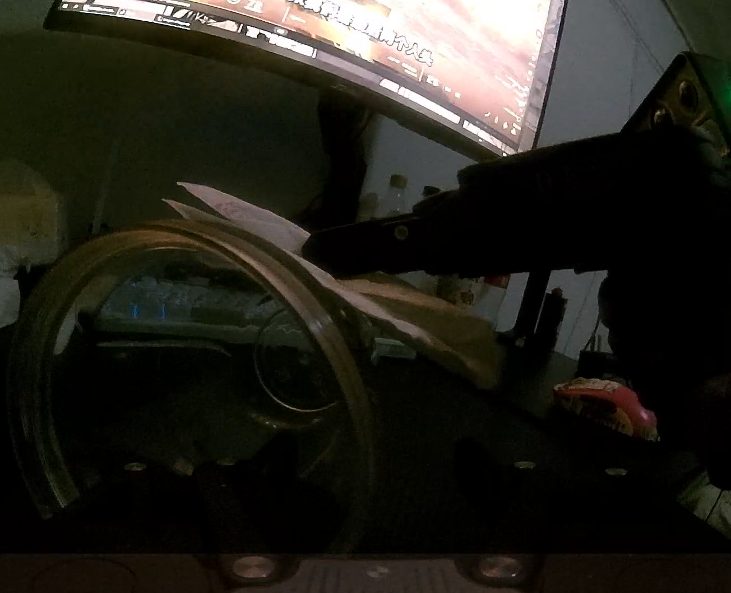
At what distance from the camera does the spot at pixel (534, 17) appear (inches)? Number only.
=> 18.2
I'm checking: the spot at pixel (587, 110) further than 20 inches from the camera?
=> yes
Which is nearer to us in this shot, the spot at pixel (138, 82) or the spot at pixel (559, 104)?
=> spot at pixel (138, 82)
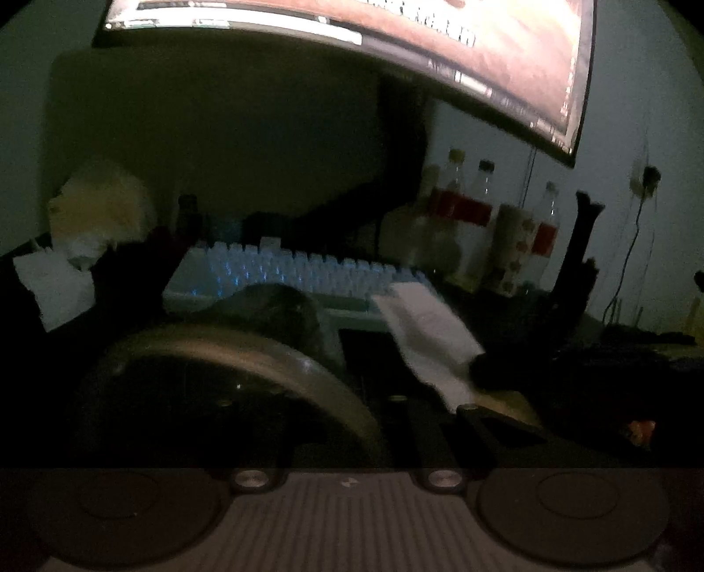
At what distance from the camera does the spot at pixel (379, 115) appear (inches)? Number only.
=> 19.5
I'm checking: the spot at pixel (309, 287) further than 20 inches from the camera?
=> no
